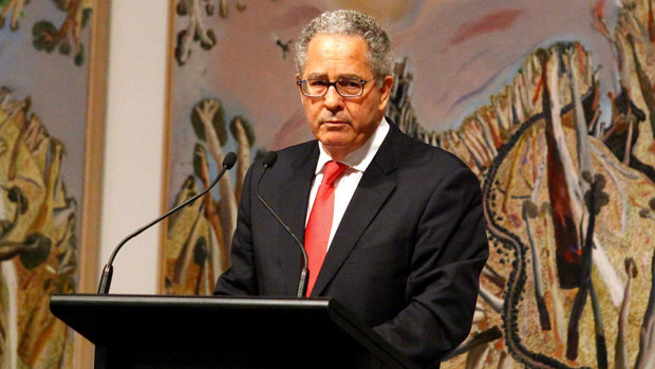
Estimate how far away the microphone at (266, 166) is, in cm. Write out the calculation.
Edge pixels: (262, 156), (302, 297)
Real size across the view ≈ 37.4 cm
Apparent size = sqrt((302 - 262)^2 + (297 - 156)^2) = 147 px
Focal length ≈ 1960 px
Distance from the camera = focal length * real size / apparent size = 1960 * 37.4 / 147 = 498.7 cm
